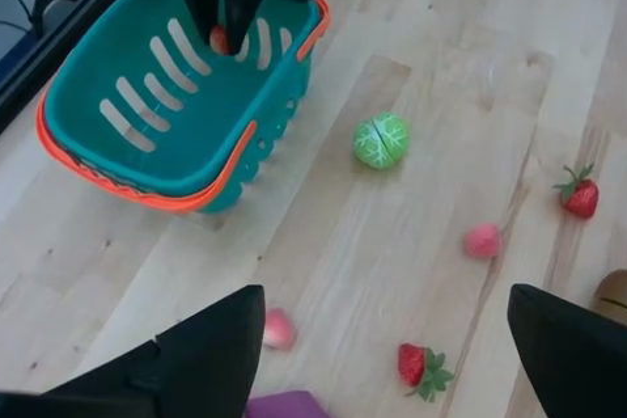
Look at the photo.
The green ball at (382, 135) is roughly 5.3 centimeters across.
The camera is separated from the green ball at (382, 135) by 37.6 centimeters.
